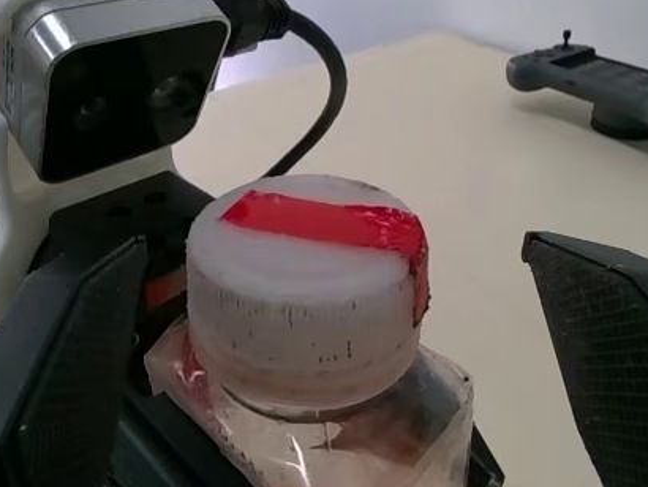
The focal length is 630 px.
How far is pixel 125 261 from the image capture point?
8.8cm

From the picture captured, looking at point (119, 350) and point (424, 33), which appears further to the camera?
point (424, 33)

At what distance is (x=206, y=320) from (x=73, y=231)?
2.75 inches

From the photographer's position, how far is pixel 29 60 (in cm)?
11.2

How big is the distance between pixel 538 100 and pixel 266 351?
671mm

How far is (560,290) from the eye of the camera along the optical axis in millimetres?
95

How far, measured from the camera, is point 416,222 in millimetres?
108

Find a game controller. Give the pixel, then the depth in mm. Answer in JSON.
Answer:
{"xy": [621, 98], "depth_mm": 575}

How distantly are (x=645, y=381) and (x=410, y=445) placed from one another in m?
0.040

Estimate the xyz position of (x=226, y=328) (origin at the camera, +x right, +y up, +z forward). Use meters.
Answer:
(-0.015, -0.013, 0.097)

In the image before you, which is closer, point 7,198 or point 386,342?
point 386,342

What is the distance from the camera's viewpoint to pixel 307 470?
0.328 ft

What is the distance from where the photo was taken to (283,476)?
0.100 m

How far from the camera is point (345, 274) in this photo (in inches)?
3.74

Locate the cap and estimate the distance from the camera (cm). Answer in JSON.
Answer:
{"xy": [304, 282], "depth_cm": 9.3}

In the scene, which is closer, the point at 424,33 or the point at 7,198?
the point at 7,198

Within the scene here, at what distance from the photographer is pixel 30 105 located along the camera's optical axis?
0.118 meters

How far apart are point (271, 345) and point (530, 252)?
0.144ft

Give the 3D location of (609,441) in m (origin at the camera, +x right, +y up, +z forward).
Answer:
(0.036, -0.025, 0.084)
